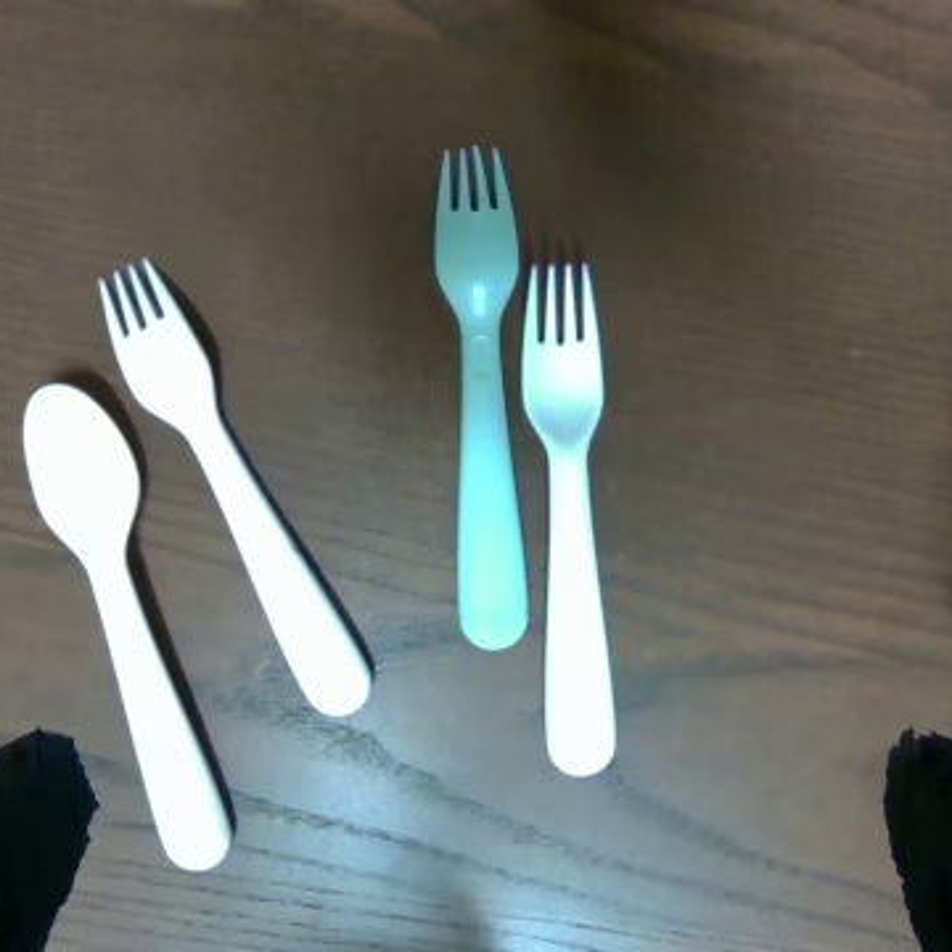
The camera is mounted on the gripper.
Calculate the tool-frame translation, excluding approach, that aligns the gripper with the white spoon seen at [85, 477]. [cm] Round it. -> 12 centimeters left, 5 centimeters down
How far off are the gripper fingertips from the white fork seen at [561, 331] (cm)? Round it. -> 20 centimeters
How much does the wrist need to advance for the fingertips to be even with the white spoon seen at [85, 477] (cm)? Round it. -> 17 centimeters
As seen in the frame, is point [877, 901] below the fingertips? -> yes
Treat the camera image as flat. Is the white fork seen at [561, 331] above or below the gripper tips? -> above
